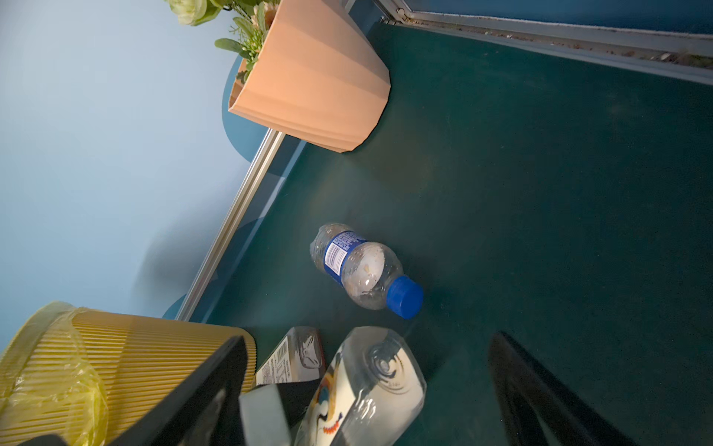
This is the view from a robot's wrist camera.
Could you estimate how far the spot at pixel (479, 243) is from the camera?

It's 0.215 metres away.

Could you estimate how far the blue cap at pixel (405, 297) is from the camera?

It's 0.208 metres away.

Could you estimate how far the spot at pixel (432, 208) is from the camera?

It's 0.262 metres away.

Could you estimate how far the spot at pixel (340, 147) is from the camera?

It's 0.401 metres away.

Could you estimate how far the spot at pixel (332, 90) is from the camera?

It's 0.316 metres away.

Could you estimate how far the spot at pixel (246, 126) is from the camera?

It's 0.535 metres away.

